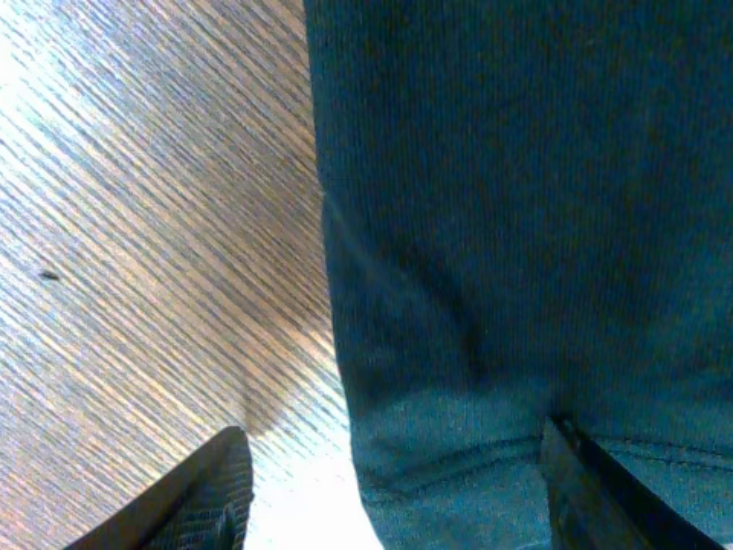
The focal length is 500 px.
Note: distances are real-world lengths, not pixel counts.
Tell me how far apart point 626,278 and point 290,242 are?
6.0cm

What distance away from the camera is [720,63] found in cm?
7.3

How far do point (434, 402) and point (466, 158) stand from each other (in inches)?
1.76

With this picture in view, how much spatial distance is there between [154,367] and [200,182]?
0.04 metres

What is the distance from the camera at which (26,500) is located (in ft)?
0.38

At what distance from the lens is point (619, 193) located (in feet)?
0.26

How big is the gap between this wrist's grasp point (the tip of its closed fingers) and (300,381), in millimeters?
21

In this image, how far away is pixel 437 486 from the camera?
10.1cm

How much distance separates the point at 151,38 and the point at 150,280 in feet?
0.14

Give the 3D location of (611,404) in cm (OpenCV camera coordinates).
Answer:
(4.6, 2.4, 9.2)

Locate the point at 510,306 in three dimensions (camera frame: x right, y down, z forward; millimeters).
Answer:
(26, 6, 89)

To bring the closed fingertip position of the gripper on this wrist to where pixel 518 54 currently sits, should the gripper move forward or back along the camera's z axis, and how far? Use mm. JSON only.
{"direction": "back", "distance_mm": 20}

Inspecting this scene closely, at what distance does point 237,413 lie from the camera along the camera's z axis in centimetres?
10.3

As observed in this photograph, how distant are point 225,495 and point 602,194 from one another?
8.0 cm

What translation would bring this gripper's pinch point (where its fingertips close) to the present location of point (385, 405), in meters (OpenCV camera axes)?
(0.002, -0.010, -0.001)

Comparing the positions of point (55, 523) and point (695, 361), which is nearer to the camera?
point (695, 361)

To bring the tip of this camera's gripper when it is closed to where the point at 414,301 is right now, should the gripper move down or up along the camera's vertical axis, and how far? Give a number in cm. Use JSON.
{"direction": "up", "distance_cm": 3.0}

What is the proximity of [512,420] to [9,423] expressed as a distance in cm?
10.7

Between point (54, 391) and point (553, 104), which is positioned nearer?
point (553, 104)

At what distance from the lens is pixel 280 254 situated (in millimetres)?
92

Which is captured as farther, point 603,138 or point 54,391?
point 54,391

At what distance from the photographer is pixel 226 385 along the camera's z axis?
3.99 inches

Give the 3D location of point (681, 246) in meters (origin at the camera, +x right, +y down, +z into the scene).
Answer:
(0.053, -0.005, 0.082)

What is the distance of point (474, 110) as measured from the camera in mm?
78

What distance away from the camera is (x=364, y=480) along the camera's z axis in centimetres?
10.2
